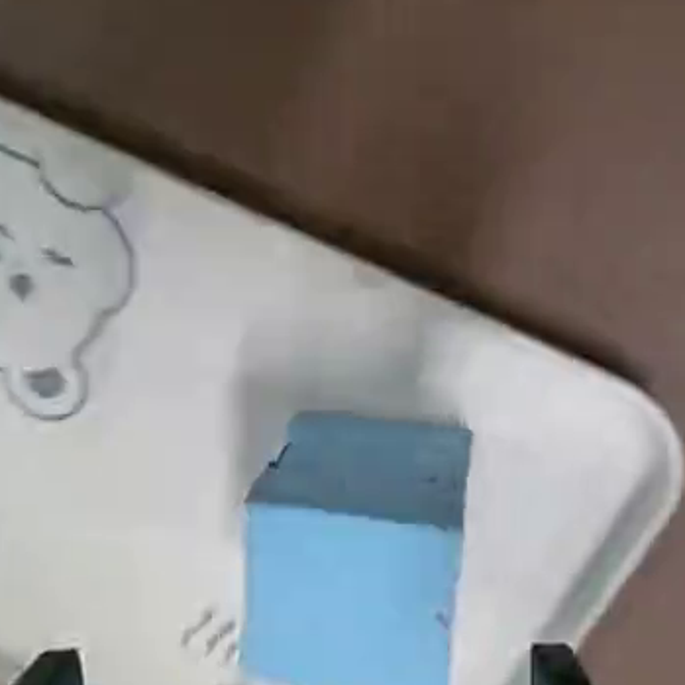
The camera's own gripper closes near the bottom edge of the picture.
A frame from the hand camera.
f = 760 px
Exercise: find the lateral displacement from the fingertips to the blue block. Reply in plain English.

Roughly 0.006 meters to the right for the blue block.

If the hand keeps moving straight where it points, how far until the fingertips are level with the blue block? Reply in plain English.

Roughly 0.054 meters.

